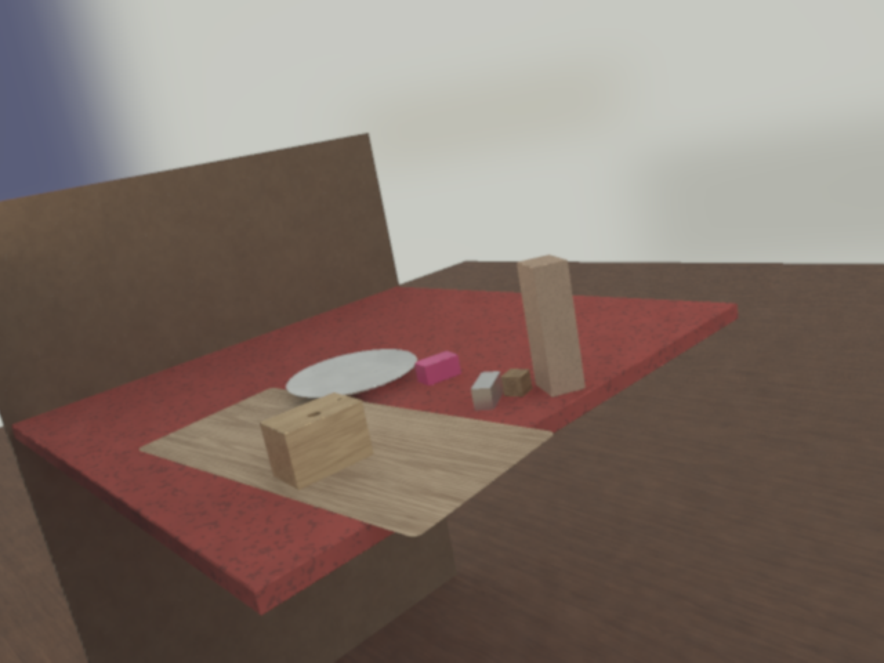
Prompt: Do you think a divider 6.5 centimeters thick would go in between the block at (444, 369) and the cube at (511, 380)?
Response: yes

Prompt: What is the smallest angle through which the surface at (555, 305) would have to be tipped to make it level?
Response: 90 deg

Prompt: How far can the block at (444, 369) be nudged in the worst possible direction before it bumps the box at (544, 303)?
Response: 15.6 centimeters

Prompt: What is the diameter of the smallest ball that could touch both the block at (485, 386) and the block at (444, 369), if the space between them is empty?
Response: 11.1 centimeters

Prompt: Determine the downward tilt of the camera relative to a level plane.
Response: 15 deg

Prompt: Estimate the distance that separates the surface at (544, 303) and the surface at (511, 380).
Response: 13.1 centimeters

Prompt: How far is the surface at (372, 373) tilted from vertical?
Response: 90 deg

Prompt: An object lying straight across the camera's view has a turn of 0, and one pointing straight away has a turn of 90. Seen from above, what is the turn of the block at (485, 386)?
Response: 73 deg

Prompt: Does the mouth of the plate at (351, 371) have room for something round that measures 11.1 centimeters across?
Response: yes

